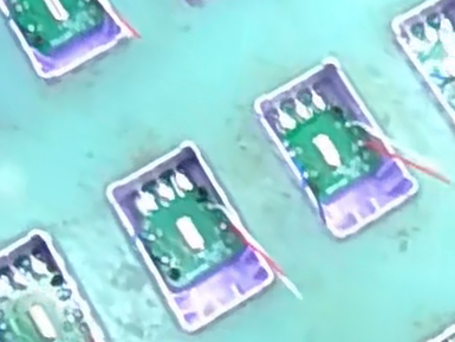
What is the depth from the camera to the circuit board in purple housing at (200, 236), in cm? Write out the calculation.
Edge pixels: (144, 165), (231, 309)
Real span parallel to the image plane: about 3.2 cm
Span in the image = sqrt((231 - 144)^2 + (309 - 165)^2) = 168 px
Focal length: about 900 px
Distance from the camera = focal length * real span / span in the image = 900 * 3.2 / 168 = 17.1 cm
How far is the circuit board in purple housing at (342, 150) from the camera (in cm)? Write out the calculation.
Edge pixels: (292, 79), (380, 217)
Real span parallel to the image plane: about 3.2 cm
Span in the image = sqrt((380 - 292)^2 + (217 - 79)^2) = 164 px
Distance from the camera = focal length * real span / span in the image = 900 * 3.2 / 164 = 17.6 cm
